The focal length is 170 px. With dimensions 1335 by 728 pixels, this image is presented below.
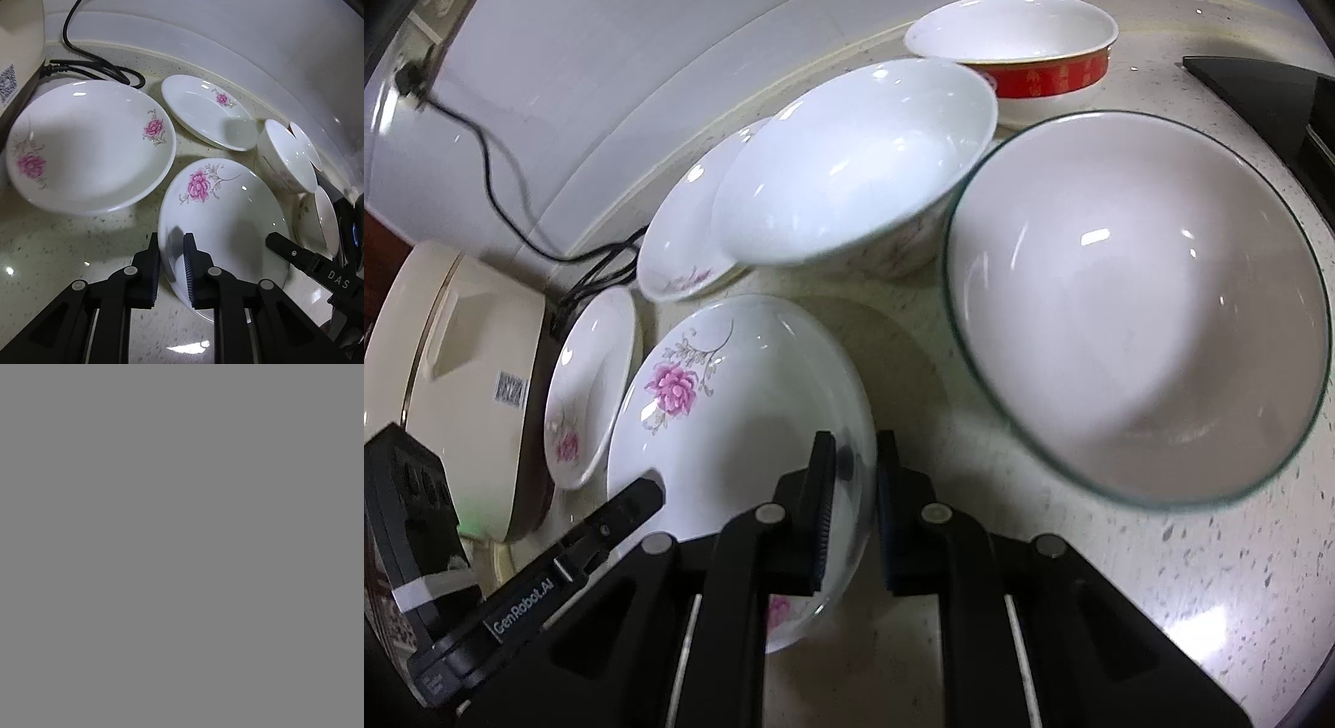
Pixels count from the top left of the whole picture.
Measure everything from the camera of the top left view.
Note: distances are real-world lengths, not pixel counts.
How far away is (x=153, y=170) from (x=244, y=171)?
0.300ft

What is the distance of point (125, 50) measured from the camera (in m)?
0.181

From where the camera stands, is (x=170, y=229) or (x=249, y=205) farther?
(x=249, y=205)

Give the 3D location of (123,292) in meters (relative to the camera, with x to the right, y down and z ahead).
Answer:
(-0.024, 0.047, 0.059)

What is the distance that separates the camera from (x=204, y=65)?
0.218 metres

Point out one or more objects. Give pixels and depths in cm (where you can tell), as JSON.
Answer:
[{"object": "larger flowered plate", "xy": [90, 151], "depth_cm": 12.8}, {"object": "pink flower", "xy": [198, 186], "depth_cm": 14.6}, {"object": "black cable", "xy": [96, 67]}, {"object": "white bowl", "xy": [286, 157], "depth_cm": 22.7}]

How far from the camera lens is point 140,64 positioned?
20.2 cm

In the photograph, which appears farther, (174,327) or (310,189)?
(310,189)

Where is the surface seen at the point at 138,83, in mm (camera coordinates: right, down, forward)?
(-55, -131, 198)

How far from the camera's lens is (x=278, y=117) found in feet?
1.000

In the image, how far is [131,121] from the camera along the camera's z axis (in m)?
0.155

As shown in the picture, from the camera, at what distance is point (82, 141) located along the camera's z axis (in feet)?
0.421

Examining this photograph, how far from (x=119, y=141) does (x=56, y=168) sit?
6.0 centimetres

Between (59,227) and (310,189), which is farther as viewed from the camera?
(310,189)

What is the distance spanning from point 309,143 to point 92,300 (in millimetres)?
378

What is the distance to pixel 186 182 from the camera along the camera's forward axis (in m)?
0.135

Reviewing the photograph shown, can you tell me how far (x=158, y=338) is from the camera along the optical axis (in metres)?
0.082

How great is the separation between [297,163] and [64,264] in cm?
29.3
